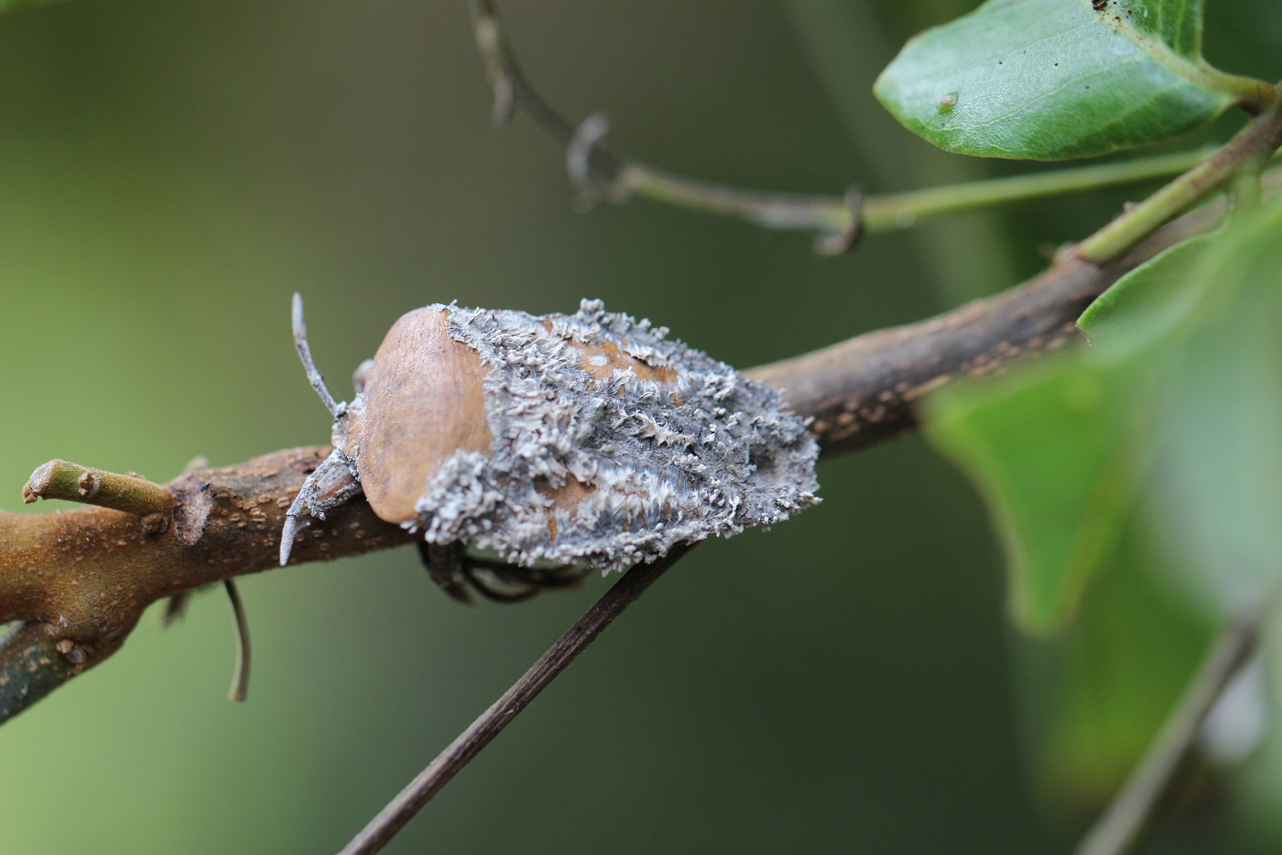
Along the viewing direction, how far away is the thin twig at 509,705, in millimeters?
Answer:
about 53 millimeters
